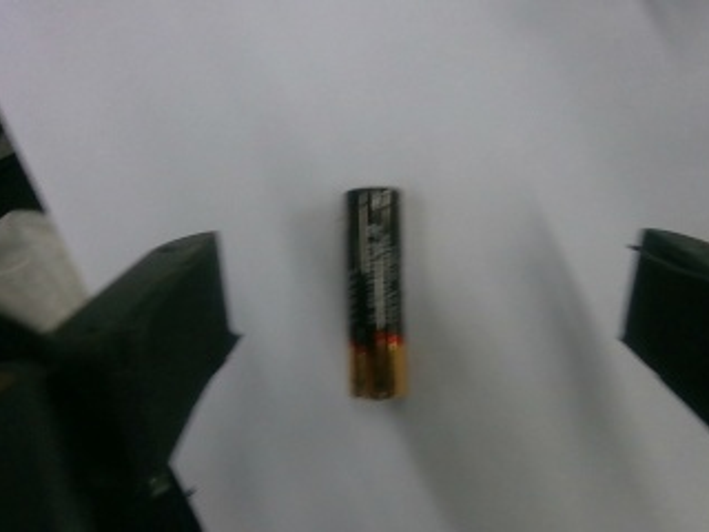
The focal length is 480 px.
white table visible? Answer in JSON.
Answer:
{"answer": true}
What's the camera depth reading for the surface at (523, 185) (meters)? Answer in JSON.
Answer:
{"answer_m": 0.119}
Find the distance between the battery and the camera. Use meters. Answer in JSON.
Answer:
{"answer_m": 0.111}
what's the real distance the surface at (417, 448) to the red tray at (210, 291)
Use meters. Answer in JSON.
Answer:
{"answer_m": null}
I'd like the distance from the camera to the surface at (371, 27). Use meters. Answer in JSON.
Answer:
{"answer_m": 0.123}
